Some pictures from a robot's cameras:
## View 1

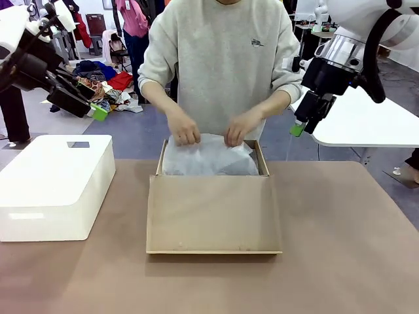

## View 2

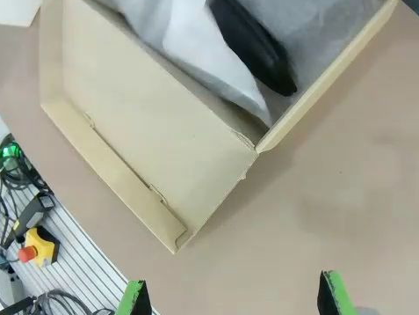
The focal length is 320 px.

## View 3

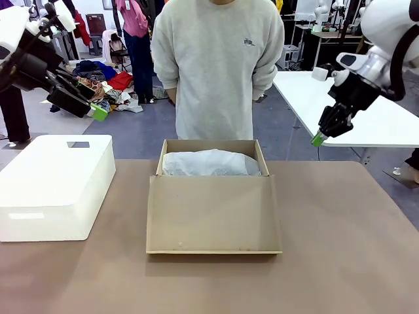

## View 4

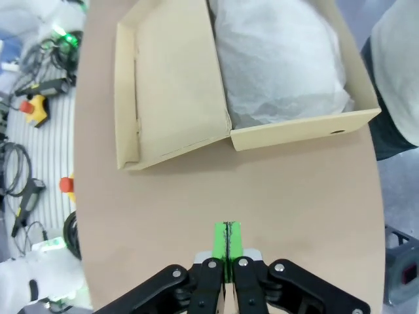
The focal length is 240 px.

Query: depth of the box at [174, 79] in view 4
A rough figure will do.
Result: around 0.35 metres
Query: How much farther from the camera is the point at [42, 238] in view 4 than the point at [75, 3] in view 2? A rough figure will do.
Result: 0.20 metres
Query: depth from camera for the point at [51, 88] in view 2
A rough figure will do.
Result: around 0.47 metres
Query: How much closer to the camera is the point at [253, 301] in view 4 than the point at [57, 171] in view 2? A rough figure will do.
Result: 0.47 metres
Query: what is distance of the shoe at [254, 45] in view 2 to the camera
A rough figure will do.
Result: around 0.31 metres
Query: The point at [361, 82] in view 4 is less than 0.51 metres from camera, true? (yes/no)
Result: yes
